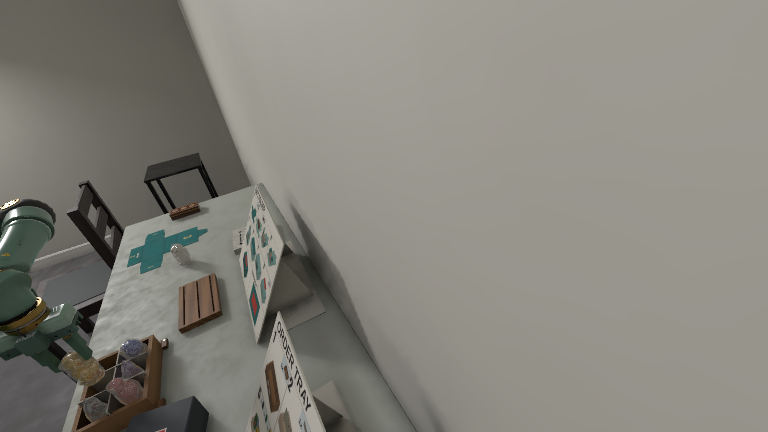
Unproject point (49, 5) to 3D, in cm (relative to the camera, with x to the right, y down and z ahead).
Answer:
(-237.1, -149.2, 219.0)

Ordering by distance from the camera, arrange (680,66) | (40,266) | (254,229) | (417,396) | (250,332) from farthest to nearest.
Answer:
(40,266)
(254,229)
(250,332)
(417,396)
(680,66)

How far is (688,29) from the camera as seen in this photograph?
0.288ft

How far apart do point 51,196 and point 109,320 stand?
8.537 ft

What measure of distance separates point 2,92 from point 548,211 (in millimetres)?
3648

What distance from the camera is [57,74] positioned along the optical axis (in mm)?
2343

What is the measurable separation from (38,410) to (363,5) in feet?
8.348

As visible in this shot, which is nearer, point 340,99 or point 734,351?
point 734,351

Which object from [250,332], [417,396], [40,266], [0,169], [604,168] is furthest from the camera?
[40,266]

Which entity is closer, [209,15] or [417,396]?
[417,396]

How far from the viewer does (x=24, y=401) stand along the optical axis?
1.665m

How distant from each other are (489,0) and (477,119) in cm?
5.4

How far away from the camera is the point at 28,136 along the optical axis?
2.399 metres

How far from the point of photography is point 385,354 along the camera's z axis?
59.9 cm

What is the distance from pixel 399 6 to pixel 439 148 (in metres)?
0.090

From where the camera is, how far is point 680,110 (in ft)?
0.314

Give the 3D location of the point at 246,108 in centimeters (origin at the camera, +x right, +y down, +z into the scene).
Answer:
(-48.5, -37.9, 109.0)

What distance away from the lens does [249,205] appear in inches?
59.39

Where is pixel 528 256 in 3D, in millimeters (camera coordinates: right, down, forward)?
(82, 23, 174)

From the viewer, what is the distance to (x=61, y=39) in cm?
228.2

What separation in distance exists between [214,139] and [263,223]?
2636 mm

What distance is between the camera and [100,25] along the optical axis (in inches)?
92.60

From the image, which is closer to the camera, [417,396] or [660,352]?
[660,352]
